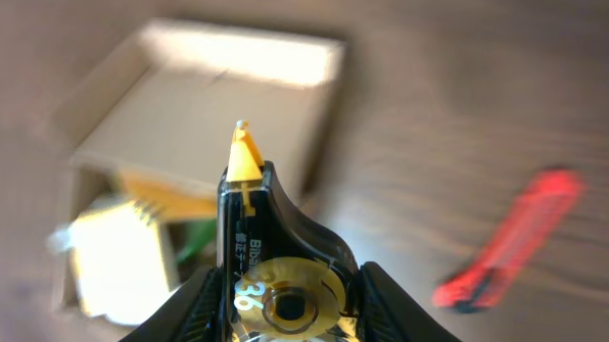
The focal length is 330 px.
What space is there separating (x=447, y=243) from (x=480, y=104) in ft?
0.412

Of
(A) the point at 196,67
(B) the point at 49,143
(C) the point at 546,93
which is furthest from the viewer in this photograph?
(B) the point at 49,143

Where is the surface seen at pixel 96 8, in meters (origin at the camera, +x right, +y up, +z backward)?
(-0.237, 0.185, -0.365)

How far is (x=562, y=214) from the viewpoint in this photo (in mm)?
280

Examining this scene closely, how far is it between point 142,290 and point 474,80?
325 millimetres

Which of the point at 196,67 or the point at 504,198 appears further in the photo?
the point at 196,67

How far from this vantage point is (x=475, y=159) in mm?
291

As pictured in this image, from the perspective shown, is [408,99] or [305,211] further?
[305,211]

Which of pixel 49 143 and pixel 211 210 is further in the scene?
pixel 49 143

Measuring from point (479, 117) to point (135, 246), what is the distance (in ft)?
0.999

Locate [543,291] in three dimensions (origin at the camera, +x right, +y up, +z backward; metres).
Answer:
(0.204, -0.103, -0.289)

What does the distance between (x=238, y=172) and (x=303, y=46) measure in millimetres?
224

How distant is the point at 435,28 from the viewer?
0.288 meters

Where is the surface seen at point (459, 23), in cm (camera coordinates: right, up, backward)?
(13.2, 12.6, -28.4)

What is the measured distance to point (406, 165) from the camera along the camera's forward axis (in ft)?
1.001

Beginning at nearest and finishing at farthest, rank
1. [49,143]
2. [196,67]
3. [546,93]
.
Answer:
[546,93] → [196,67] → [49,143]

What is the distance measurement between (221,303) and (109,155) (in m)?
0.235

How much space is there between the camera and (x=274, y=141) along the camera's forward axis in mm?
268

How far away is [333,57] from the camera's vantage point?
281 mm

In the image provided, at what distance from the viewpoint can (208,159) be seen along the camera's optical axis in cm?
25.9

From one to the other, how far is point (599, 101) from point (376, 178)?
0.601 feet

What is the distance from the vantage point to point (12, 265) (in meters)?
0.430

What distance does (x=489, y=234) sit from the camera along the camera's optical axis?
29.4cm
